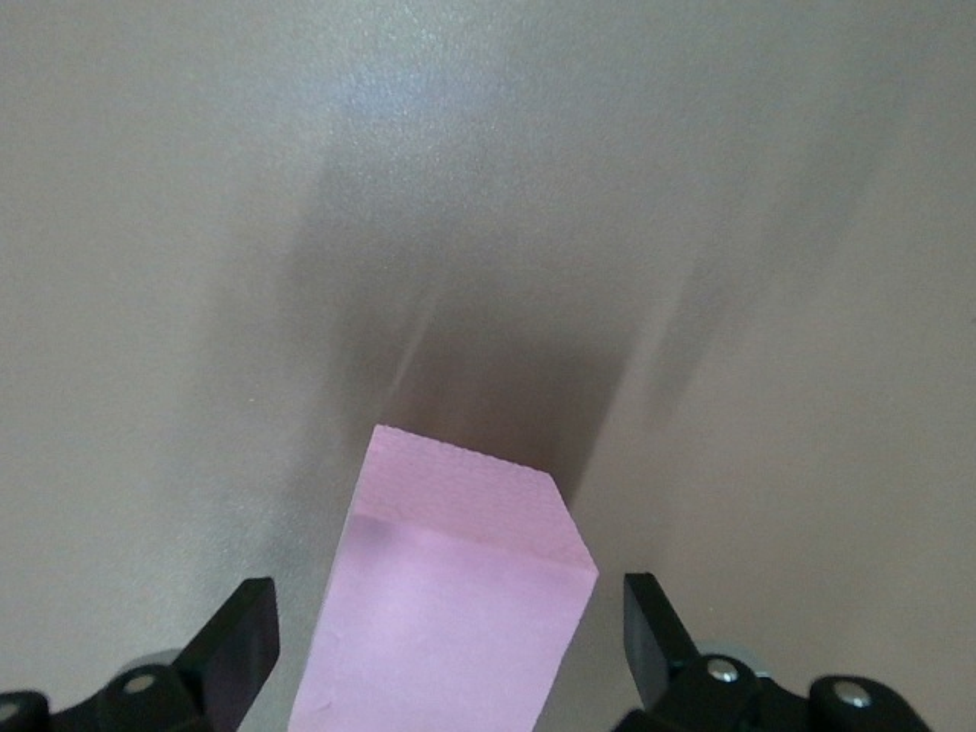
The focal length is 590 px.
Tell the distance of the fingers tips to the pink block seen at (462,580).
~39 millimeters.
